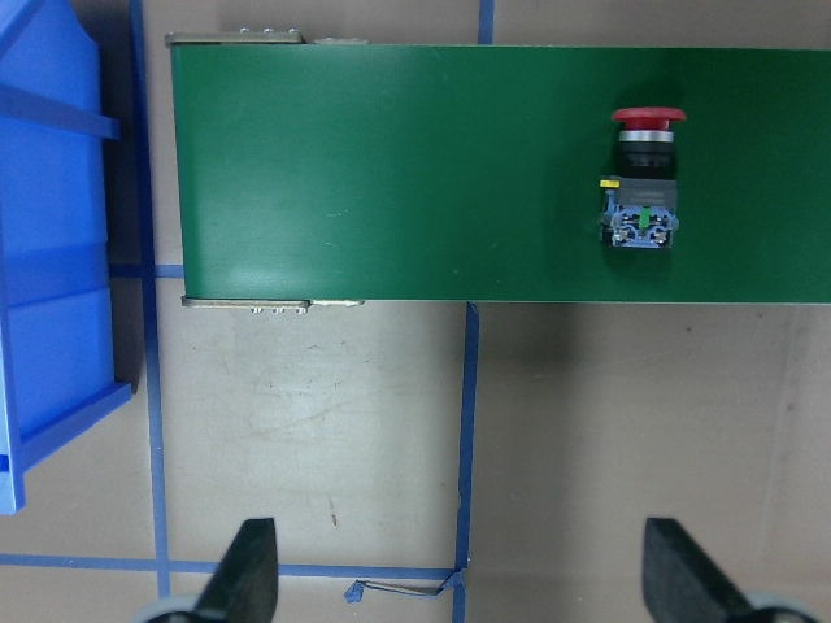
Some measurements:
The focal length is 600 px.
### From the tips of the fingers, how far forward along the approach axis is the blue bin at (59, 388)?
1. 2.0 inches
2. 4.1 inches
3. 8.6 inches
3. 8.6 inches

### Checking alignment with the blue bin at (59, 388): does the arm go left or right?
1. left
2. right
1. left

